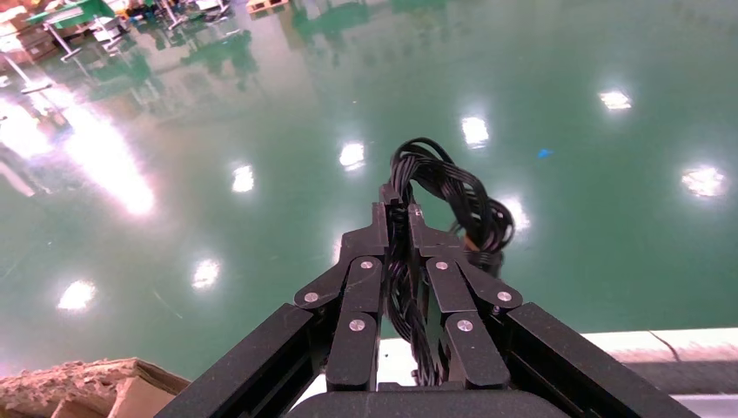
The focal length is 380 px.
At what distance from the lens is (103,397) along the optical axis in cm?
35.6
